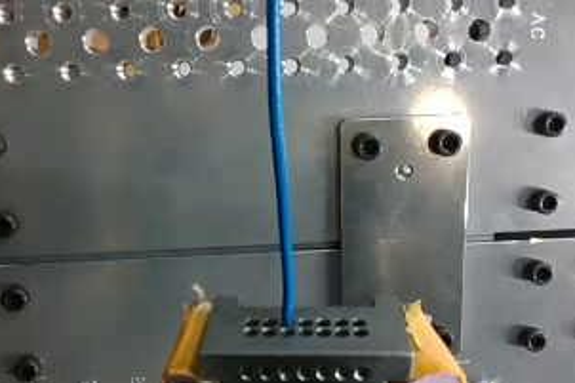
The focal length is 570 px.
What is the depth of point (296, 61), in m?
0.214
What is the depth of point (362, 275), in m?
0.231
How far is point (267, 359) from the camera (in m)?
0.108
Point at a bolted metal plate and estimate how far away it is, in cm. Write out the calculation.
Location: (404, 187)
Edge pixels: (343, 224), (465, 224)
Span in the image = 465 - 343 = 122 px
Real span ≈ 4.8 cm
Depth = focal length * real span / span in the image = 570 * 4.8 / 122 = 22.4 cm
